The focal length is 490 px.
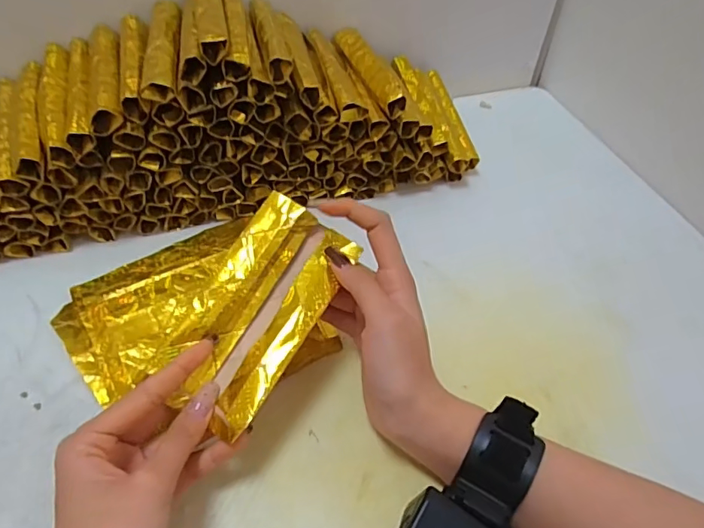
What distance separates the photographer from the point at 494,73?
622 mm

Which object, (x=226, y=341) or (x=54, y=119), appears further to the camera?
(x=54, y=119)

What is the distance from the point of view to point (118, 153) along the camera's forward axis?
1.200 feet

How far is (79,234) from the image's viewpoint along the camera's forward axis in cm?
41.0

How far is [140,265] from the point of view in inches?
15.39

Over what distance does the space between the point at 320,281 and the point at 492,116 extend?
38.4 centimetres

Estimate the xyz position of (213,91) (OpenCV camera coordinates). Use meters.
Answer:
(-0.101, -0.126, 0.358)

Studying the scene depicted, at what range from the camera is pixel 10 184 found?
356 millimetres

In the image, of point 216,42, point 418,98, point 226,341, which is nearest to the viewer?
point 226,341

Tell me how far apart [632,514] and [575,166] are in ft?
1.32

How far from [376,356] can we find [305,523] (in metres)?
0.11

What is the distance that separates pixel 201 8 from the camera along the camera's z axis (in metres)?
0.36

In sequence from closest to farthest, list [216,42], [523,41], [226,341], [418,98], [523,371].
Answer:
[226,341], [216,42], [523,371], [418,98], [523,41]

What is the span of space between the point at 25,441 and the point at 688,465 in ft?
1.53

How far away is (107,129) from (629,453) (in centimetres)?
43.1

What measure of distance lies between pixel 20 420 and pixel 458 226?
0.38 metres

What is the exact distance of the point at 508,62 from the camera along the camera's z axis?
0.61 metres

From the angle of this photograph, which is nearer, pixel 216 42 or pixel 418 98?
pixel 216 42

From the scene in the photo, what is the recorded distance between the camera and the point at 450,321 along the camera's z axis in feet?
1.31

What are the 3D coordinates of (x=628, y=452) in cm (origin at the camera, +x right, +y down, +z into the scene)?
(19.1, 13.0, 33.9)

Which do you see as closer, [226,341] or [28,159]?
[226,341]

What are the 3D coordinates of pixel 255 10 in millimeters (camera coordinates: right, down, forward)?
(-84, -222, 429)

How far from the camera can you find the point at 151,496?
0.779 ft
